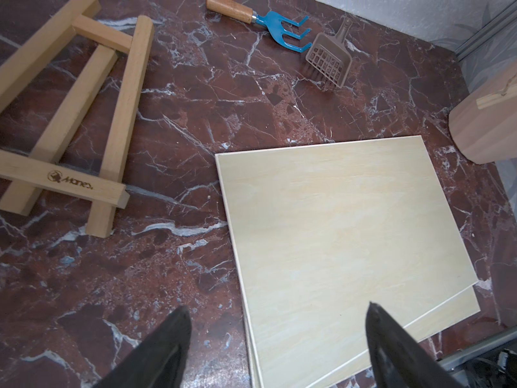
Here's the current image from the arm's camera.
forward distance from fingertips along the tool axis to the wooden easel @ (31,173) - 12.4 centimetres
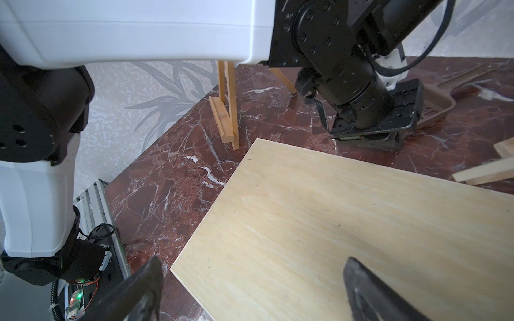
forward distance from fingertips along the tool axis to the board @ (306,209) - 16.5 centimetres
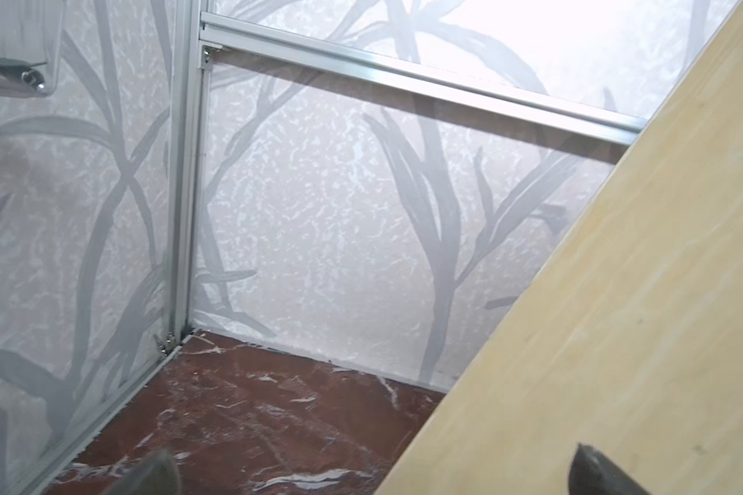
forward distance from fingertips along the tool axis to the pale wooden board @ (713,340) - 7.6 centimetres
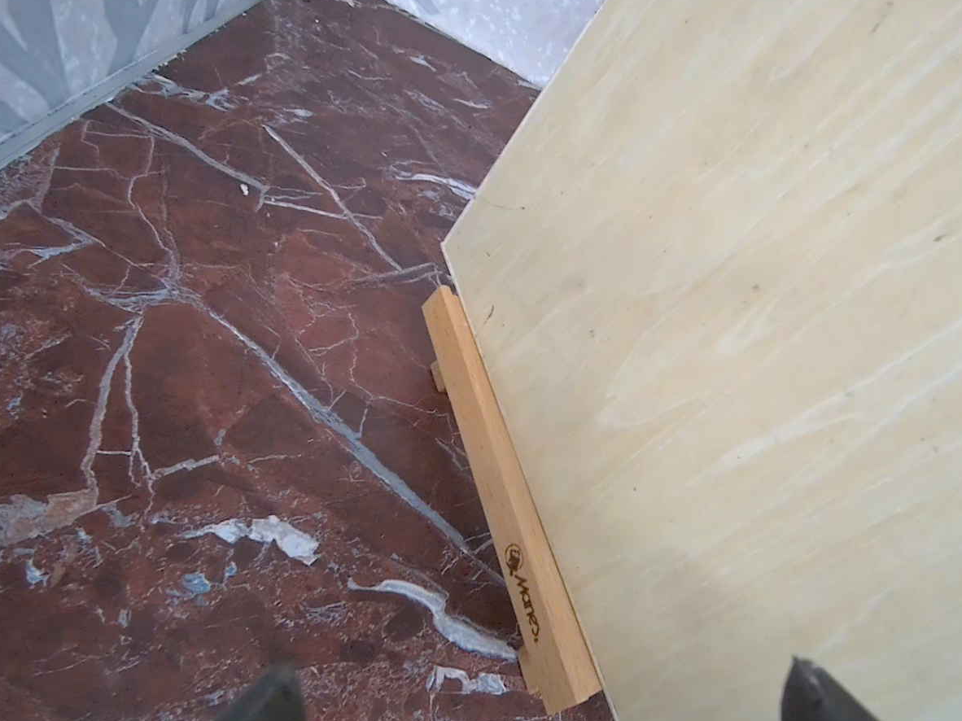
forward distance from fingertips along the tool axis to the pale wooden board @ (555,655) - 8.7 centimetres
